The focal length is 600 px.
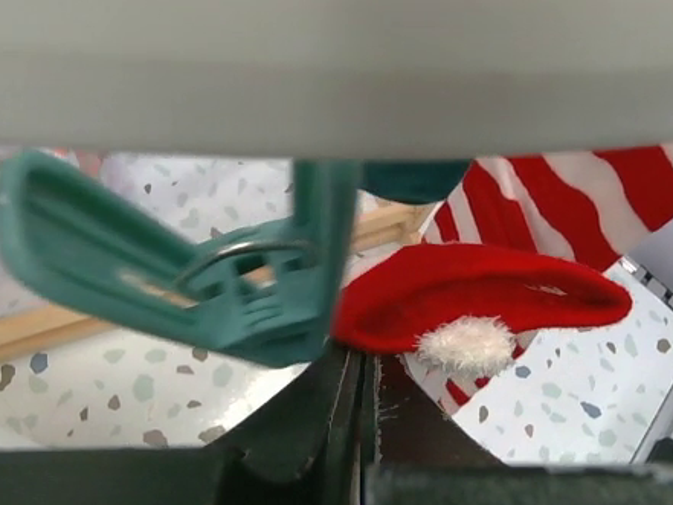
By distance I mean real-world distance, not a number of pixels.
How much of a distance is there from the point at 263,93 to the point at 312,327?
50 millimetres

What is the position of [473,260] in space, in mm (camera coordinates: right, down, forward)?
(28, 2, 121)

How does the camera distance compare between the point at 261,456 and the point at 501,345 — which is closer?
the point at 261,456

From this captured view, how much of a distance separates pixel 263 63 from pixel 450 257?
8.5cm

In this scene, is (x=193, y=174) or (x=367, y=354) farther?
(x=193, y=174)

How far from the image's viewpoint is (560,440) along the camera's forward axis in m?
0.516

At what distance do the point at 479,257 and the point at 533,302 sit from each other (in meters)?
0.017

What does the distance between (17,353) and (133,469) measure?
483 millimetres

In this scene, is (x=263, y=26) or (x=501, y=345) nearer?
(x=263, y=26)

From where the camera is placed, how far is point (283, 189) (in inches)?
22.97

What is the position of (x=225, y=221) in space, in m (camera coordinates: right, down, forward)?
(-0.100, -0.028, 0.555)

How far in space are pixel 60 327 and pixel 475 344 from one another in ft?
1.380

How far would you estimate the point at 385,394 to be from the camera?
0.315 ft

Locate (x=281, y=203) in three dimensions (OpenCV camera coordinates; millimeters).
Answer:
(-51, -47, 575)

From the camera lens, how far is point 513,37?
0.041 meters

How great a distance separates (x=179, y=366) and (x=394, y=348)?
399mm

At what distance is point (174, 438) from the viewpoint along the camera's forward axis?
0.460m

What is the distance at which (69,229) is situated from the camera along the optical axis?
83mm

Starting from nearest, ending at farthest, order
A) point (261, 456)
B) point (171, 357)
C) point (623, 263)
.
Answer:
point (261, 456) → point (171, 357) → point (623, 263)

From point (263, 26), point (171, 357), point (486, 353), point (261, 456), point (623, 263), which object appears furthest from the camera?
point (623, 263)

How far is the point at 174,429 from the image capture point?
46.4 centimetres

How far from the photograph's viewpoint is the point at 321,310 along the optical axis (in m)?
0.087

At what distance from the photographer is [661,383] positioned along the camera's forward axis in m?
0.563
